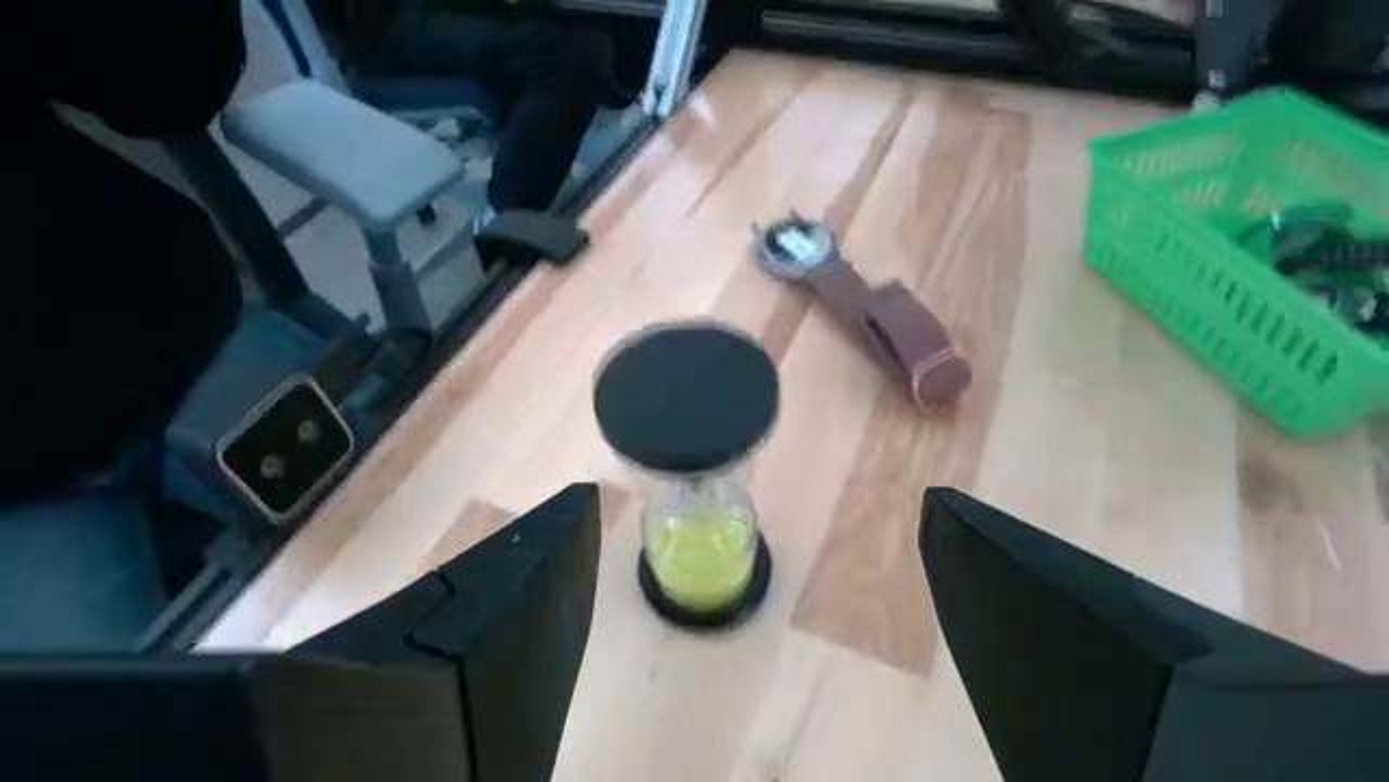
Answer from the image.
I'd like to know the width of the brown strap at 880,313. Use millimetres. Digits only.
28
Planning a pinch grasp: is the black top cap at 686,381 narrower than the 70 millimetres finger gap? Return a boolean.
true
